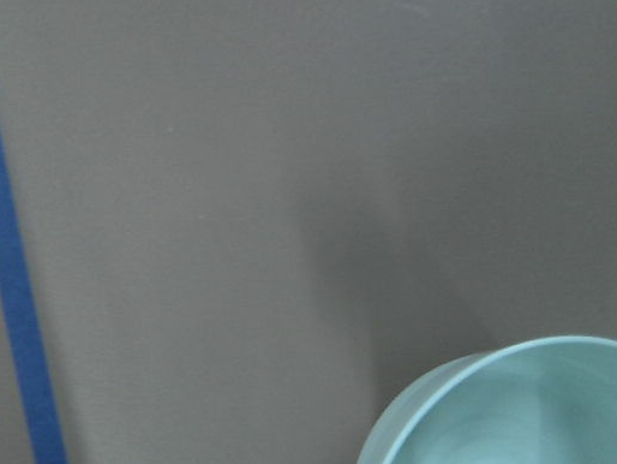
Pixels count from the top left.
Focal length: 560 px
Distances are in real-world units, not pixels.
The distance of the point at x=450, y=180 from the point at x=577, y=103 is about 61 millimeters.
Measured in 3D, the distance from the point at x=547, y=79 to the point at x=269, y=152 is 111 millimeters.
The z-distance from the camera to the point at x=547, y=79 is 216 millimeters.
The camera sees the point at x=568, y=155 at a depth of 215 millimeters.
The distance of the point at x=49, y=309 from the point at x=294, y=321 is about 82 millimeters.
Measured from the camera, the point at x=49, y=309 is 186 millimeters away.
The distance between the lens and the point at x=294, y=321 is 198 millimeters.
